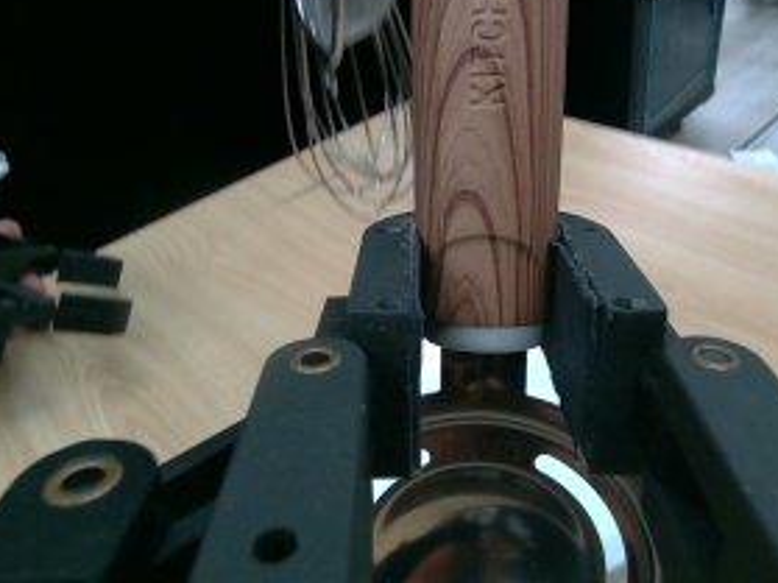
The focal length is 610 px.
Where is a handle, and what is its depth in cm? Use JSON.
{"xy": [486, 124], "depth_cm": 9.6}
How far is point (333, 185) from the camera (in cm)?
55.7
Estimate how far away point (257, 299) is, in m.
0.429
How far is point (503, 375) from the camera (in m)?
0.100
